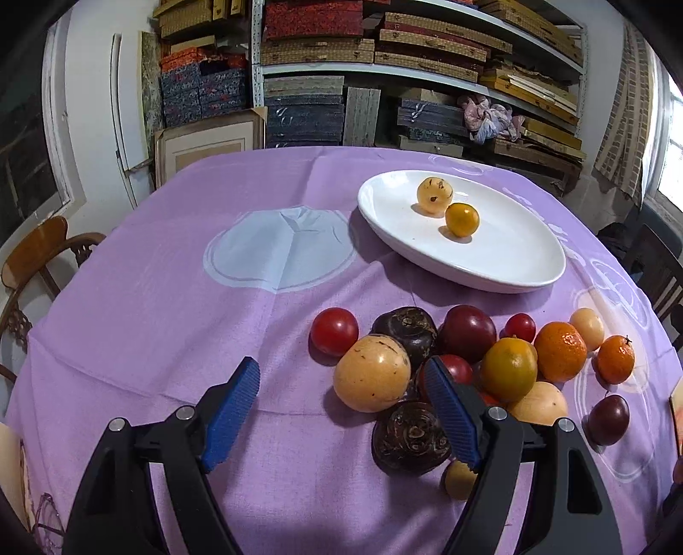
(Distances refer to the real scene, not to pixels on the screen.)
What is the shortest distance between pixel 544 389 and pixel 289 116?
1402 mm

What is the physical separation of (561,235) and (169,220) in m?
0.65

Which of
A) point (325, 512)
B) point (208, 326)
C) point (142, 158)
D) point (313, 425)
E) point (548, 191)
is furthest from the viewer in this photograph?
point (548, 191)

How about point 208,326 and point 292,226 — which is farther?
point 292,226

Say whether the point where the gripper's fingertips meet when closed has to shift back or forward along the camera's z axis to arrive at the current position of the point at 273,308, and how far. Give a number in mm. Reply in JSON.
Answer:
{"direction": "forward", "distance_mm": 70}

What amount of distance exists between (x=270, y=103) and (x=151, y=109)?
72.4 cm

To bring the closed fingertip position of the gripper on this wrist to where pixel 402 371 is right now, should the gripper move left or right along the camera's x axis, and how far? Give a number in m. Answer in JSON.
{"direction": "right", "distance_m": 0.030}

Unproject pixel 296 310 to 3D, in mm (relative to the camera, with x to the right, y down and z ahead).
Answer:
(-36, 15, 200)

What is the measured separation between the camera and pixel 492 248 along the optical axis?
267 millimetres

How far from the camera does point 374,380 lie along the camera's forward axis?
119 millimetres

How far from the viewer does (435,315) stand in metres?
0.20

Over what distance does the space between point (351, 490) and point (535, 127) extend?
5.466ft

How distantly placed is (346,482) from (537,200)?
64.2 centimetres

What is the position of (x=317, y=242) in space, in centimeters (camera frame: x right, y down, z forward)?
(-2.6, -5.1, 26.8)

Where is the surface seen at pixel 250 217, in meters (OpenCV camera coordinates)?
(-0.117, -0.093, 0.308)

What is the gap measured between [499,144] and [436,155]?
772 mm

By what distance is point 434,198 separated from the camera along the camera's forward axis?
30.8cm

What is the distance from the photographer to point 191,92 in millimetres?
947

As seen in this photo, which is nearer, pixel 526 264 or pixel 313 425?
pixel 313 425

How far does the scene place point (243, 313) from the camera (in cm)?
19.6

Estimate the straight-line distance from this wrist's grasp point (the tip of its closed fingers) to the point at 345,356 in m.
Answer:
0.003

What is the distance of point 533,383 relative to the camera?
11.9 cm

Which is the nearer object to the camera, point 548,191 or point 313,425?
point 313,425

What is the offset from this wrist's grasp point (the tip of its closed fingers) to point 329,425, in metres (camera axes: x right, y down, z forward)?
(-0.007, 0.042, 0.005)

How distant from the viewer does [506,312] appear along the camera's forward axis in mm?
202

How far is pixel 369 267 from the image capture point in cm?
22.8

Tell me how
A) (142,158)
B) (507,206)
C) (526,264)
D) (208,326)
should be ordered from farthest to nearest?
(142,158), (507,206), (526,264), (208,326)
